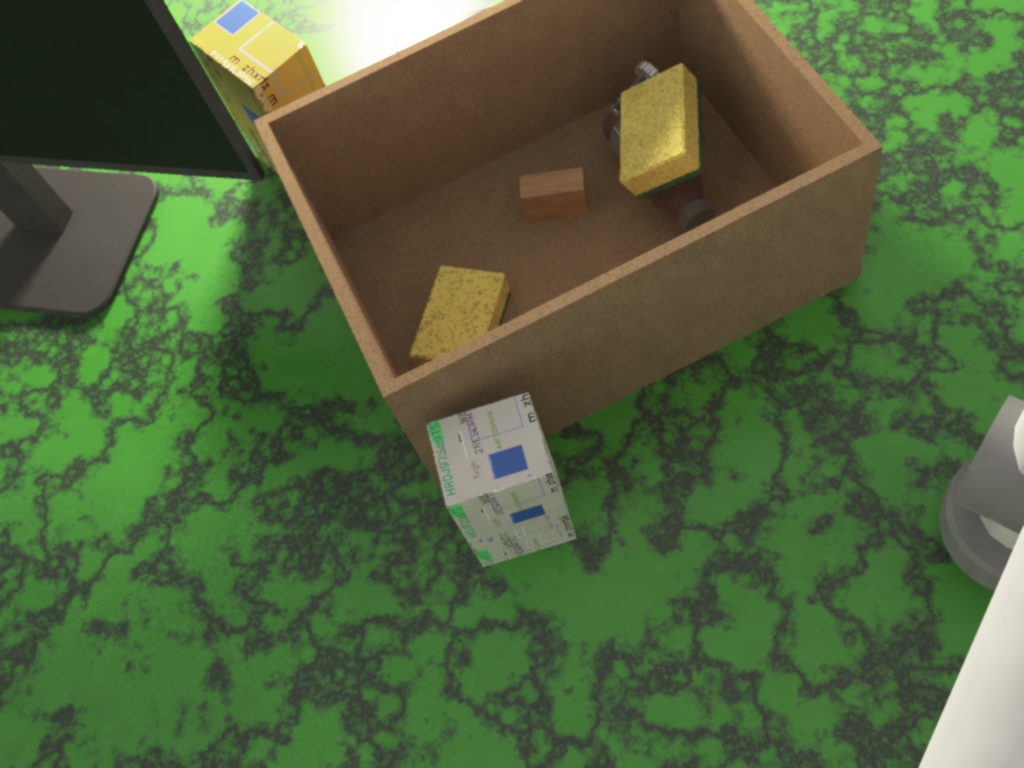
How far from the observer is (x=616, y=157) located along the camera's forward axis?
1046 mm

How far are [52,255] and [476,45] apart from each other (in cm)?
48.5

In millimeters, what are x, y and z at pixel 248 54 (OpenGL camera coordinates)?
(-231, 289, -972)

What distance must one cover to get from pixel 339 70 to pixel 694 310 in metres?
0.52

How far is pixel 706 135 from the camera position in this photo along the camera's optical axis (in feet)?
3.41

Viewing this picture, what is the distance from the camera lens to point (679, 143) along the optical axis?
0.91 meters

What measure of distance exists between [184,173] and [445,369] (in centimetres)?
33.9

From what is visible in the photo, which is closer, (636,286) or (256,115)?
(636,286)

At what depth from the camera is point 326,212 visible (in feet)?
3.37

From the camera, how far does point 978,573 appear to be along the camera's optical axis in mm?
790

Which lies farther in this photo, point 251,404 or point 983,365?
point 251,404

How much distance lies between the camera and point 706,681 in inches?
31.82

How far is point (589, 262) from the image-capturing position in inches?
39.20

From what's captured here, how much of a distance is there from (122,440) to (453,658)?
0.38m

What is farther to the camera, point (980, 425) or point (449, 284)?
point (449, 284)

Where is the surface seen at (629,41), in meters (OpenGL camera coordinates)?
(0.109, 0.317, -1.023)

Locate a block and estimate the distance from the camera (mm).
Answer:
(554, 195), 994 mm

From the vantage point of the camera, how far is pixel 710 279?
83.8cm
